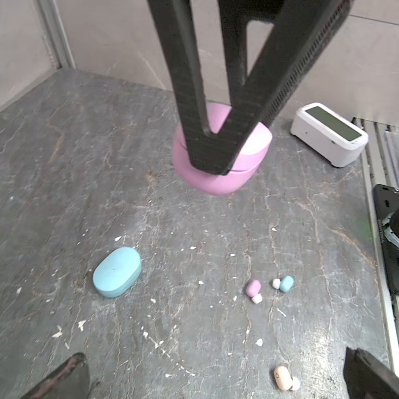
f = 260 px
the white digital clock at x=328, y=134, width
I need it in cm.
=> 8.2 cm
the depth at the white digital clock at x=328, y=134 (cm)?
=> 48.5 cm
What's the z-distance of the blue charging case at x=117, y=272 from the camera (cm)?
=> 30.8 cm
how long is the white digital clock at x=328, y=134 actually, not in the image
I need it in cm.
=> 14.3 cm
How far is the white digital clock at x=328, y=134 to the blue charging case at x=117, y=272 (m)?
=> 0.423 m
